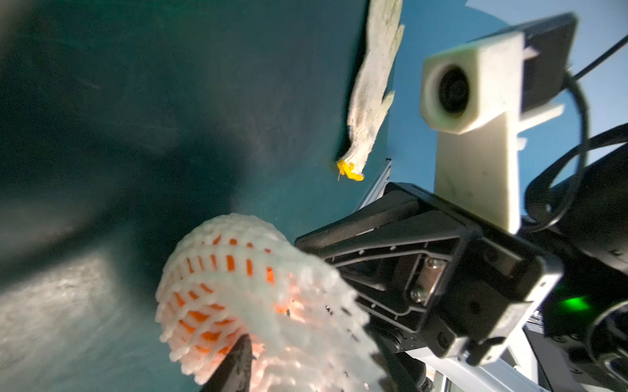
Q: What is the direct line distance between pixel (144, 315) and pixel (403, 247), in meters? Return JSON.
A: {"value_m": 0.146}
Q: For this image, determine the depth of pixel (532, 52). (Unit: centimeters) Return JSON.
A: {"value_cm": 9.2}
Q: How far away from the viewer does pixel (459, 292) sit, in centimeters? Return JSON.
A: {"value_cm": 11.8}
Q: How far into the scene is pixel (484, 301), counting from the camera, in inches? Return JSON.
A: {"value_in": 4.3}
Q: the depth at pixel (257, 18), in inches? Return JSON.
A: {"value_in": 4.9}
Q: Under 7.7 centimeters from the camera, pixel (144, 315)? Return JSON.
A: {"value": false}
